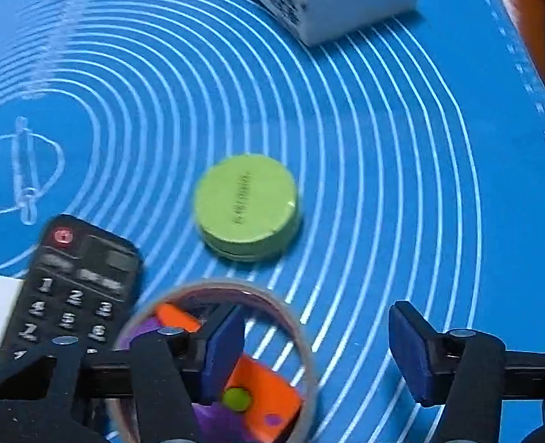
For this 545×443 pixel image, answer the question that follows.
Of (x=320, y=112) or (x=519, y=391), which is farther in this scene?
(x=320, y=112)

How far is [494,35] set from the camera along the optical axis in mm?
283

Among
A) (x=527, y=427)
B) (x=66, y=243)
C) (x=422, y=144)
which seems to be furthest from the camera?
(x=422, y=144)

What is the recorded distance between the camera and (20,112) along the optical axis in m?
0.288

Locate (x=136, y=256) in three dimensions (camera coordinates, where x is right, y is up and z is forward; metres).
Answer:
(-0.062, -0.016, 0.215)

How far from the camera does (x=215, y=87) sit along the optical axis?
0.277 meters

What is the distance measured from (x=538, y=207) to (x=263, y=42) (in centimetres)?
19.3

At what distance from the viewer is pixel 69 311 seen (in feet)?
0.618

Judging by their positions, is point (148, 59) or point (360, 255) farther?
point (148, 59)

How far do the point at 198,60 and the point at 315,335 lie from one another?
18.9 cm

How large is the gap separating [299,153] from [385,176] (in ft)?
0.149

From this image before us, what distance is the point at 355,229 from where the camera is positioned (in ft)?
0.723

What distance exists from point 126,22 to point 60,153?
0.122 metres

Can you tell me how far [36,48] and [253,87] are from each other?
18.8 centimetres

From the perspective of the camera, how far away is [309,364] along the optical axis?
0.565 ft

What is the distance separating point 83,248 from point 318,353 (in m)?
0.111

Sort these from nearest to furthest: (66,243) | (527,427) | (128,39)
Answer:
1. (527,427)
2. (66,243)
3. (128,39)

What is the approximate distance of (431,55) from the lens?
276mm

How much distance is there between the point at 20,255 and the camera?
23.1cm

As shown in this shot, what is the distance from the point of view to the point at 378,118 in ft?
0.828

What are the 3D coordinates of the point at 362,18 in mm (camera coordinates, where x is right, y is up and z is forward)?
(55, 128, 283)

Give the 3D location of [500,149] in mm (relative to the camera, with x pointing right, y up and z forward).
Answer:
(121, 38, 235)

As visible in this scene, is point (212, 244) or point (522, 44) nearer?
point (212, 244)
